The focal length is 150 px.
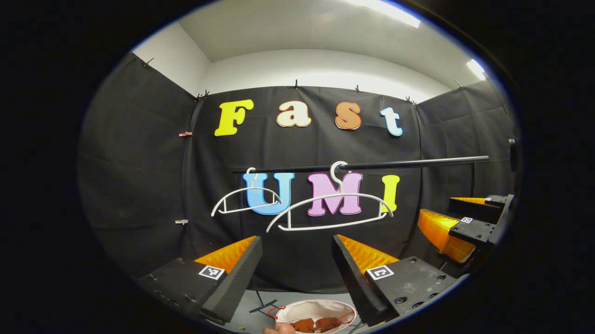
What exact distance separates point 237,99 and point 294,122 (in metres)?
0.544

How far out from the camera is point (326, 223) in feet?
2.942

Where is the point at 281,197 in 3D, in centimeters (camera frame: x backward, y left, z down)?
(-93.2, 10.0, 20.7)

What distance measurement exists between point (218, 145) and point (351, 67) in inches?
59.63

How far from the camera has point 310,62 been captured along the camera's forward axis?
117.4 centimetres

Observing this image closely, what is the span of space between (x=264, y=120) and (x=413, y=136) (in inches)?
49.12

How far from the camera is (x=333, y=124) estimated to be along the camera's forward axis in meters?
0.992

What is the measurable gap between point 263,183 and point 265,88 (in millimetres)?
872

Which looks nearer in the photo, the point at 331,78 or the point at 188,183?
the point at 188,183

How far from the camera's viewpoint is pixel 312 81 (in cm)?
109.7

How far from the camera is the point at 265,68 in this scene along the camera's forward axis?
116.3cm

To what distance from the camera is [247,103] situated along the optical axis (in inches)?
39.82

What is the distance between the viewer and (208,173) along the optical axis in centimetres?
95.0

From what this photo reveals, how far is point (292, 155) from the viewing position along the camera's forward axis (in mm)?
981

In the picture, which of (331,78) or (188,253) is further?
(331,78)

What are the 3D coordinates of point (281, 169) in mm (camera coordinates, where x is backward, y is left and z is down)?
(-530, 56, 0)

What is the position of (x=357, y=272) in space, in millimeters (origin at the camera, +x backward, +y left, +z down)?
(-68, -39, 76)

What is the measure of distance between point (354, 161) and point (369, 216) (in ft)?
1.502

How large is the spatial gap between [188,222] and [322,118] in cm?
135.5

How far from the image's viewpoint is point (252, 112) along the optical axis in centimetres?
100.9

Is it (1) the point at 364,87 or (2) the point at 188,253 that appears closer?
(2) the point at 188,253
